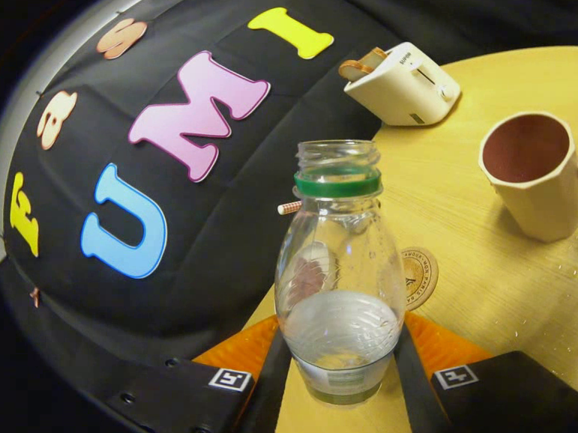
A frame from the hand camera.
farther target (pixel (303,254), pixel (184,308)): pixel (184,308)
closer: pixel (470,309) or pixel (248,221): pixel (470,309)
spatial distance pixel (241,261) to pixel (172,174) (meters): 0.34
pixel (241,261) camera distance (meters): 0.70
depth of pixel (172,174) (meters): 0.62
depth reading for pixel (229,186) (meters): 0.65
